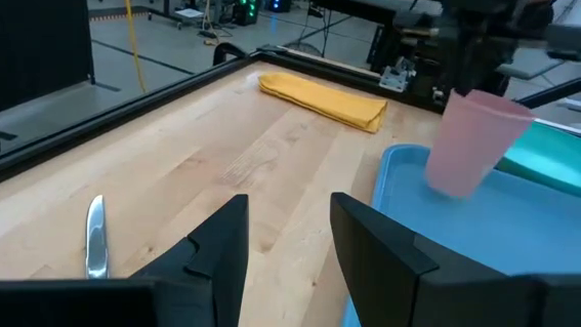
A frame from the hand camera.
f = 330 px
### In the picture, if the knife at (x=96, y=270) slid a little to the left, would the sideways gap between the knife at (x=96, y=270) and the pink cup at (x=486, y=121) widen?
yes

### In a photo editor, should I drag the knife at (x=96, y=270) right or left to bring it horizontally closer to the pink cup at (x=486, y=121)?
right

